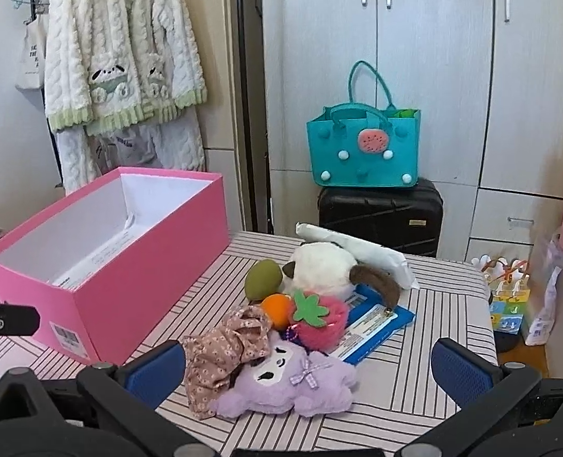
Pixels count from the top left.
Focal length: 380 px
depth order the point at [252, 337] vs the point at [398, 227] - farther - the point at [398, 227]
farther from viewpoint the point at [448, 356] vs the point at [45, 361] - the point at [45, 361]
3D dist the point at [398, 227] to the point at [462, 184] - 31.8 cm
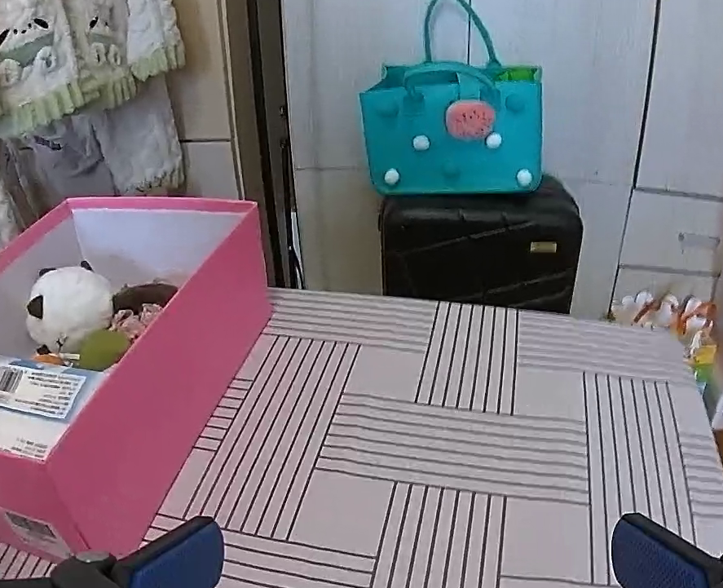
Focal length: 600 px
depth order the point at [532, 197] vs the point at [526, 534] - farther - the point at [532, 197]
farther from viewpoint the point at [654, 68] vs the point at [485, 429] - the point at [654, 68]
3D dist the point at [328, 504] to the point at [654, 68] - 104.7 cm
